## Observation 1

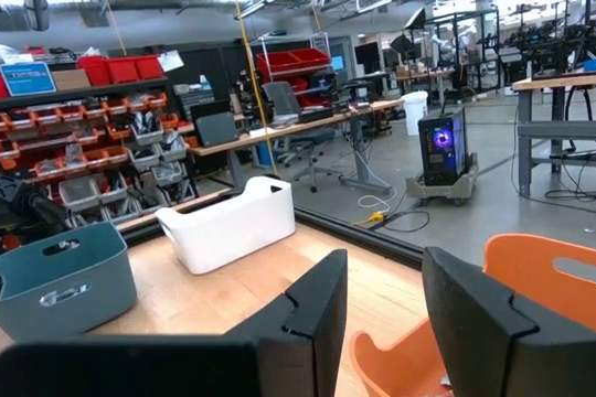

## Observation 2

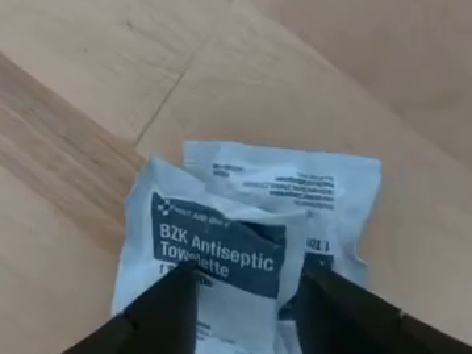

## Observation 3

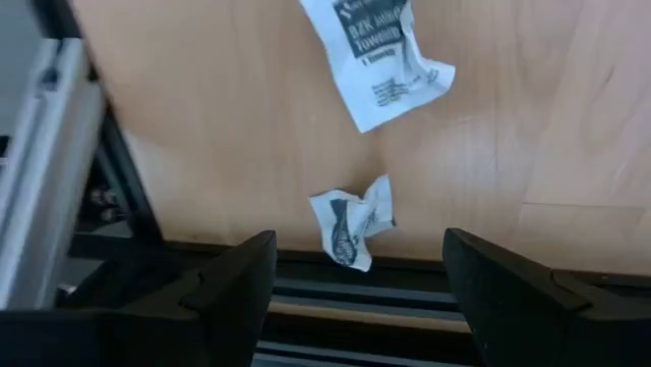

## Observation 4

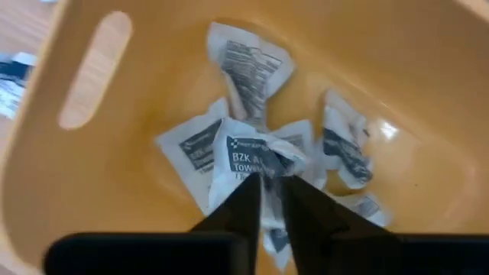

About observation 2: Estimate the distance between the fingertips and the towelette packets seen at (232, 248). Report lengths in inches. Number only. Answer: 0.4
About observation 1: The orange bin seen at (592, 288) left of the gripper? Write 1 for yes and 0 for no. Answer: 0
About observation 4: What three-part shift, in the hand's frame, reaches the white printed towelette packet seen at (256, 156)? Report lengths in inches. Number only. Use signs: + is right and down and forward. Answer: (-0.2, -0.1, +0.8)
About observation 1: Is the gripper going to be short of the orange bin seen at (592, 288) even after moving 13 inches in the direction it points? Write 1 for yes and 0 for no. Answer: 0
